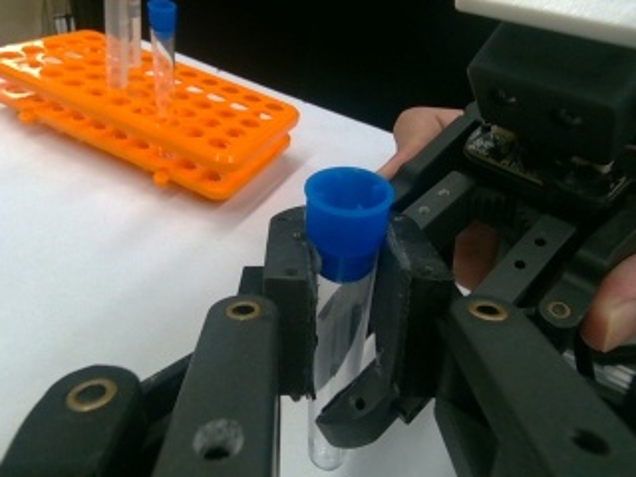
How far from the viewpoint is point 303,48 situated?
42.25 inches

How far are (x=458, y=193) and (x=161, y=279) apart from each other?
0.623 feet

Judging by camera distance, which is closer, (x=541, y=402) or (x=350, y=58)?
(x=541, y=402)

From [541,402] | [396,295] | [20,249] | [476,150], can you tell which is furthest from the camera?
[20,249]

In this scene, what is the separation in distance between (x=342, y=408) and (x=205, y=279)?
0.572 feet

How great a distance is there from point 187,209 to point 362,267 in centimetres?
24.8

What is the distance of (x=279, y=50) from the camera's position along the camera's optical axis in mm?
1113

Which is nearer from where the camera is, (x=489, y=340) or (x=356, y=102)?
(x=489, y=340)

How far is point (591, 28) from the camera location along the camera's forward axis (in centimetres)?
9.9

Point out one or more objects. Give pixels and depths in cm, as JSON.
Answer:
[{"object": "blue-capped tube", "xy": [348, 299], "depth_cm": 10.0}]

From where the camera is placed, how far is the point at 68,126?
332 millimetres

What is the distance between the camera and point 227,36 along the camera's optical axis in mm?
1185

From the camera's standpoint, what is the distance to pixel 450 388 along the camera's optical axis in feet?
0.25

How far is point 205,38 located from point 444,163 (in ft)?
4.15

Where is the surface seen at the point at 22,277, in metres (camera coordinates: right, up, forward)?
(-0.171, -0.022, 0.238)

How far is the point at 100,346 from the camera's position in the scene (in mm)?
218

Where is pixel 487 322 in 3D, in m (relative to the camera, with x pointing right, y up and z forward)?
(0.027, -0.014, 0.071)

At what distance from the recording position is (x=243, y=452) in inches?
1.85
